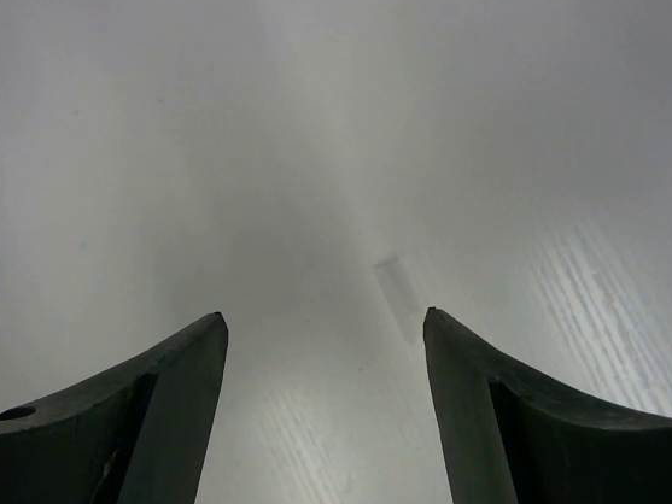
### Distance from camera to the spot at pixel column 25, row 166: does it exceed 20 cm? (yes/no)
Yes.

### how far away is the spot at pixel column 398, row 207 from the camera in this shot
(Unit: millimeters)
Somewhere near 249 mm.

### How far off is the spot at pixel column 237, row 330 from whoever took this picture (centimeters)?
Its depth is about 26.9 cm.

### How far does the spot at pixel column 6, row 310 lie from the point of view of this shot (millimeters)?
Roughly 304 mm from the viewpoint.

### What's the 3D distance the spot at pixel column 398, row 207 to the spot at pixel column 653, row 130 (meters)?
Around 0.126 m, point to point.

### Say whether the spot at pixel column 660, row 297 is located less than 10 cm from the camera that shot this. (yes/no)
No.

